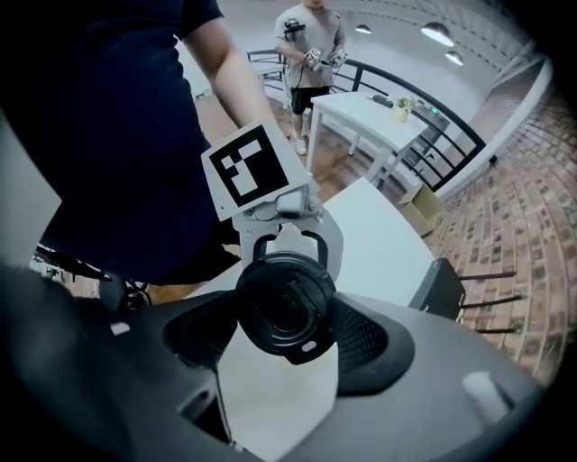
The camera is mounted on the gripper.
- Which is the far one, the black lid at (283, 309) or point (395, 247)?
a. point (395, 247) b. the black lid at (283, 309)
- a
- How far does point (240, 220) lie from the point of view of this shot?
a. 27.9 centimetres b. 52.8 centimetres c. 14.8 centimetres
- c
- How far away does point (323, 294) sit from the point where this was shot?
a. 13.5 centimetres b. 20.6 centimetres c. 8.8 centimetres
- c
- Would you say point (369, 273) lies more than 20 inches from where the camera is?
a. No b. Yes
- a
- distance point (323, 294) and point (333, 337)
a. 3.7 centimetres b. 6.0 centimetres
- a
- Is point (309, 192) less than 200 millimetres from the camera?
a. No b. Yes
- b
